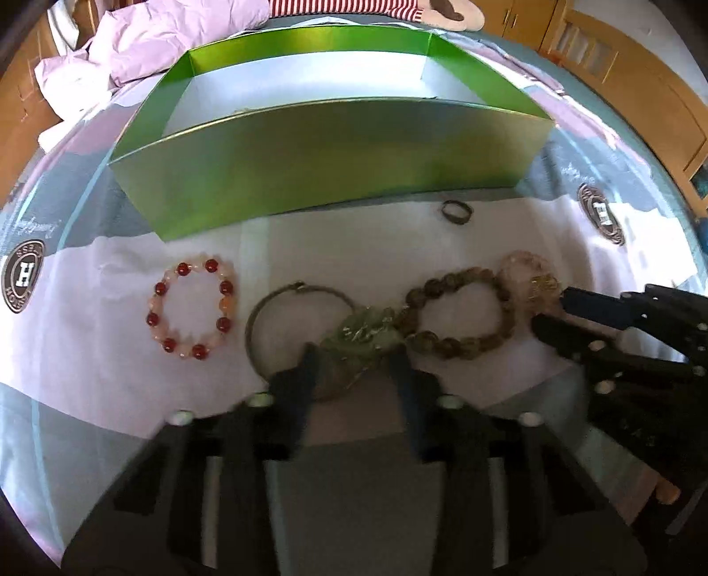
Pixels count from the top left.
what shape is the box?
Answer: rectangular
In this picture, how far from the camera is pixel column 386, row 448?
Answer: 0.107 meters.
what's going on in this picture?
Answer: black gripper jaws are over a patterned sheet with some bracelets and a small dark ring laid out in front of an open green box.
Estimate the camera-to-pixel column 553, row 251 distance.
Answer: 0.165 meters.
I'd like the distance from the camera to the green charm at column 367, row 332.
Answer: 0.125 meters.
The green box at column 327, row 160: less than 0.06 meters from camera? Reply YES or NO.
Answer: NO.
